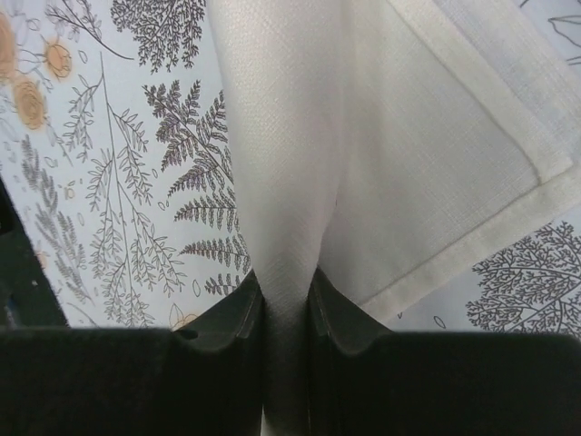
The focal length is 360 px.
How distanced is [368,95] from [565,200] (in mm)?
71

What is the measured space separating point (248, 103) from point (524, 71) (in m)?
0.084

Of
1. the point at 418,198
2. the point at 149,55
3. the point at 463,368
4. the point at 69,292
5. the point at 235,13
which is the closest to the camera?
the point at 463,368

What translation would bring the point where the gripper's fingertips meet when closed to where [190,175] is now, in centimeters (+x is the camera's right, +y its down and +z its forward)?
(-4.7, -4.1, 2.1)

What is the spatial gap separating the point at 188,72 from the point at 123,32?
0.043m

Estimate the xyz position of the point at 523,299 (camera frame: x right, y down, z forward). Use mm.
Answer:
(80, 27, 121)

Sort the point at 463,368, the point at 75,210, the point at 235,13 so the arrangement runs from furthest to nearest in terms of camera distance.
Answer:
the point at 75,210 → the point at 235,13 → the point at 463,368

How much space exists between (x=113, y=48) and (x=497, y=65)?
167 mm

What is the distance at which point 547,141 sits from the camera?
4.25 inches

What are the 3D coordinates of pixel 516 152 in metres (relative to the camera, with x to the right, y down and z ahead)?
(0.072, -0.022, 0.112)

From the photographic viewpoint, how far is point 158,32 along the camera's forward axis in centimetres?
15.9

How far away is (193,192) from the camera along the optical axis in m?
0.172

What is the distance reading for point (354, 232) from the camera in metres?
0.142

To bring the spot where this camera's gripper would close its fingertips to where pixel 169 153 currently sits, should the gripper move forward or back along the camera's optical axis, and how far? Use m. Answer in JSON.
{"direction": "forward", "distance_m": 0.024}

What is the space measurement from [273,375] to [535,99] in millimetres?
114

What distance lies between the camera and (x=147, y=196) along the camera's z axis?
0.186 m

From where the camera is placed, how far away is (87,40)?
7.00 inches

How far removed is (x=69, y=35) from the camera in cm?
18.3

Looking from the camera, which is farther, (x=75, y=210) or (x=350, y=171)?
(x=75, y=210)

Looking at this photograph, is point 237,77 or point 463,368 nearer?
point 463,368

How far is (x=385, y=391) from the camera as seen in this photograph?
0.033 meters

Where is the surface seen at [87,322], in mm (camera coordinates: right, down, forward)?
(-137, 67, 238)

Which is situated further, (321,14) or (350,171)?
(350,171)

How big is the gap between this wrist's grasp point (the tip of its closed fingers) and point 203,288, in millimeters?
58

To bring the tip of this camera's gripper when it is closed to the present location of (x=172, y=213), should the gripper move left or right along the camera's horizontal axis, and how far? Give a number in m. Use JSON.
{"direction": "left", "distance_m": 0.058}

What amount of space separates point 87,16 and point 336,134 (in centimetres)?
14.4

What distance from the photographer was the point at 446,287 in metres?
0.131
